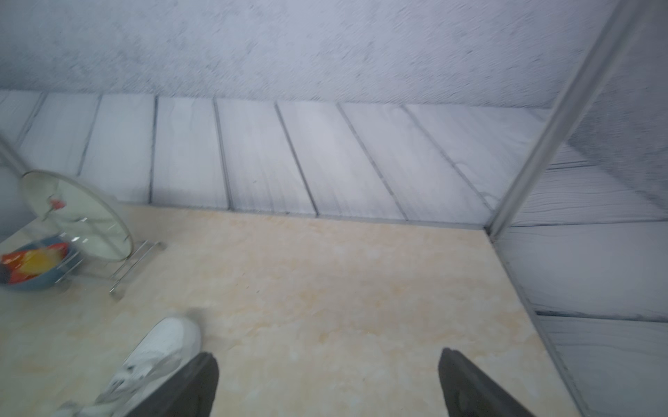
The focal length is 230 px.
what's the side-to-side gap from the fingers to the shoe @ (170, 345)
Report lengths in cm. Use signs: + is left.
+21.5
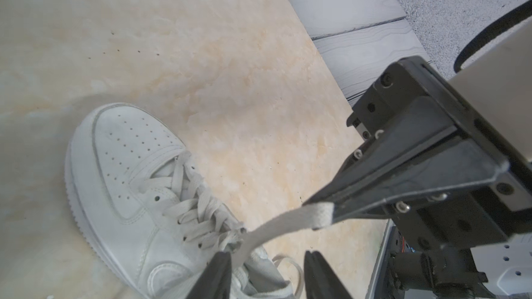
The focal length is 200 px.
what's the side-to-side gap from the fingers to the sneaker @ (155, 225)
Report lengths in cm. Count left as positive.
+8.2
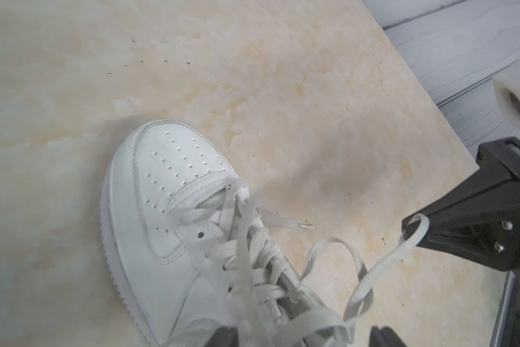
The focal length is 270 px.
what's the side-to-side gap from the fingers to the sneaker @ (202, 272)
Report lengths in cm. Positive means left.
+5.6
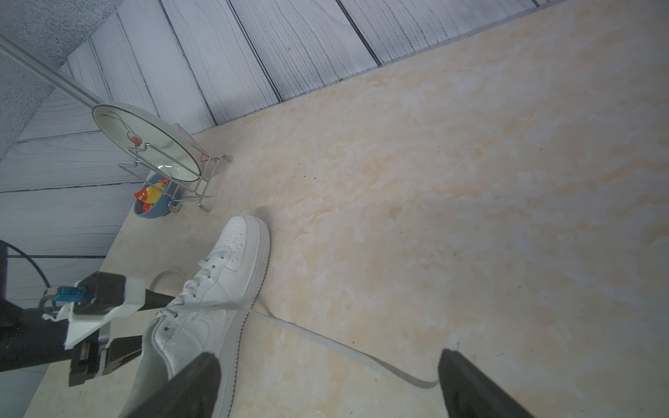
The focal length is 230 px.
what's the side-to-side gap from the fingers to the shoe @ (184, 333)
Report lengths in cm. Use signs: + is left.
+15.9
